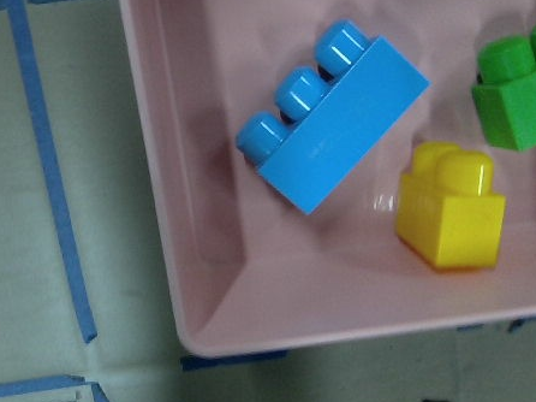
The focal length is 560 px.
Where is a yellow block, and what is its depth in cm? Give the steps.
Position in the image: (450, 218)
Edge pixels: (444, 268), (458, 146)
Size in pixels = sqrt((458 - 444)**2 + (268 - 146)**2) = 123 px
Actual size ~ 6.4 cm
Distance = focal length * actual size / size in pixels = 560 * 6.4 / 123 = 29.1 cm
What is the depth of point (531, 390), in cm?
37.8
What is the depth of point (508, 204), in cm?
34.5
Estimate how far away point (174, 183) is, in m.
0.288
